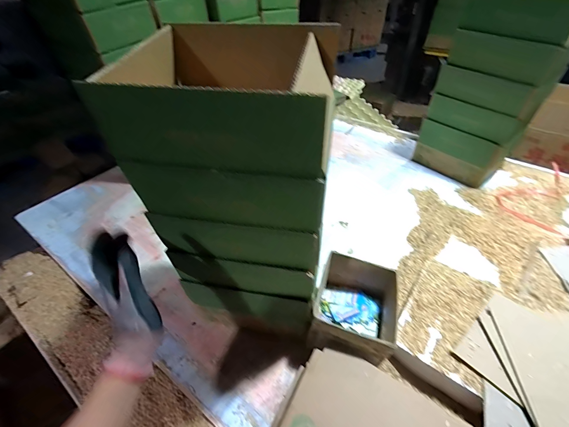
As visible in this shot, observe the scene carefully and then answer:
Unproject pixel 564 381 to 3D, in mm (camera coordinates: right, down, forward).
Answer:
(455, 273, 459)

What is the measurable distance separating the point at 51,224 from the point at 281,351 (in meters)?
0.736

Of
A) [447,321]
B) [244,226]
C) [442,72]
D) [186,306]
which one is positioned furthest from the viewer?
[442,72]

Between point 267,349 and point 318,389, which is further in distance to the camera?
point 267,349

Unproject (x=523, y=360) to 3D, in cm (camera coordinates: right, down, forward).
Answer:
(41.9, 25.7, 49.6)

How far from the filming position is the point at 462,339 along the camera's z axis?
52.7cm

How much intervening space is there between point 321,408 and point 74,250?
739 millimetres

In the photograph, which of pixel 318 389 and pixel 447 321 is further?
pixel 447 321

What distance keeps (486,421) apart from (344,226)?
1.697 ft

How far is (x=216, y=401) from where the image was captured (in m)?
0.531

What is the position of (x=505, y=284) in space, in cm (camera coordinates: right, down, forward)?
(53.9, 17.3, 68.8)

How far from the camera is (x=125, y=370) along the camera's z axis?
1.083 ft

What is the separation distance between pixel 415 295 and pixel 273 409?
361 millimetres

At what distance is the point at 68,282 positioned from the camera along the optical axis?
2.321 feet

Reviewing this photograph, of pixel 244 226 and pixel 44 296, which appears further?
pixel 44 296

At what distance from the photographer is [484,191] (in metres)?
0.934

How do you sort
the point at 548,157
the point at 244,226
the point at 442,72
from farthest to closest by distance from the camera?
the point at 548,157 → the point at 442,72 → the point at 244,226

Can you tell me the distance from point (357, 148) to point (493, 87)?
1.544 ft

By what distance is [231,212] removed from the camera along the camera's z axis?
1.182 feet

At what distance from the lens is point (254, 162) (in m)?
0.375

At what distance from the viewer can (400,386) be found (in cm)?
46.2

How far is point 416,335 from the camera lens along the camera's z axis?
54.1 cm

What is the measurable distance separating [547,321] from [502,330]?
9.2 cm
